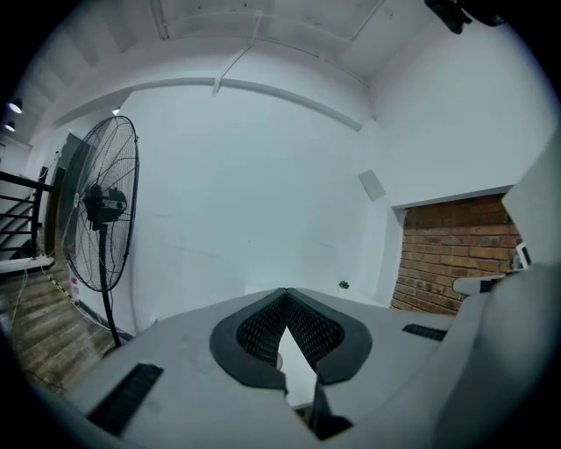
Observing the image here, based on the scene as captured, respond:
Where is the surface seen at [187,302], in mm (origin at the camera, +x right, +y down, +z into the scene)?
(-530, 433, 581)

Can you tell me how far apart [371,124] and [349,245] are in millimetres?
1025

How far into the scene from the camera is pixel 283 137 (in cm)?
77.5

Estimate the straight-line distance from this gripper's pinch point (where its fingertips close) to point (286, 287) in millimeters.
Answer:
684

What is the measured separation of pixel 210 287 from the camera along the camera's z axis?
62.2 cm

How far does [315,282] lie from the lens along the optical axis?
2.501 ft

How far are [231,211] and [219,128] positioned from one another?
55.1 cm

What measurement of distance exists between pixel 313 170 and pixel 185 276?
983 millimetres

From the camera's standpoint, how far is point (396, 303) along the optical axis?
66.4 cm

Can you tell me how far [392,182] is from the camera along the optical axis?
30.33 inches

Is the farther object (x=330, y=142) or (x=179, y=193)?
(x=330, y=142)

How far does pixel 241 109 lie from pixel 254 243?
0.903m

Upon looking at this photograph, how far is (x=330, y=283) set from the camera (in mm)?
785

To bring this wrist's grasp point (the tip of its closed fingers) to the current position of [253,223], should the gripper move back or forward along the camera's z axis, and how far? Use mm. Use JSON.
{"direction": "forward", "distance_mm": 593}

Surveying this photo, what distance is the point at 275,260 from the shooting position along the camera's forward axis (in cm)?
71.7

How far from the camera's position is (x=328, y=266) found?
0.790m

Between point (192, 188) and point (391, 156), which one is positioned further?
point (391, 156)

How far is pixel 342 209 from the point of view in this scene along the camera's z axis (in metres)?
0.841

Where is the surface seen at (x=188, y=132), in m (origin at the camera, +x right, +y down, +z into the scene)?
(-0.587, -0.577, 0.630)

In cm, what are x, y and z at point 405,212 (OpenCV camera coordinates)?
(90.6, -8.8, 76.7)

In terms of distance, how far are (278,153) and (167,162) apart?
2.217ft

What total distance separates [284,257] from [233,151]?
68.6 cm

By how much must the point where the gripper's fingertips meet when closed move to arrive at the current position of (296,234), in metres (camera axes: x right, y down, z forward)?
(0.074, 0.004, 0.646)

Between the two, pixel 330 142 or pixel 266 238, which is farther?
pixel 330 142

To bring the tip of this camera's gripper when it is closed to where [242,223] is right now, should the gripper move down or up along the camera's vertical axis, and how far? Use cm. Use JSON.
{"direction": "up", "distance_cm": 6.1}
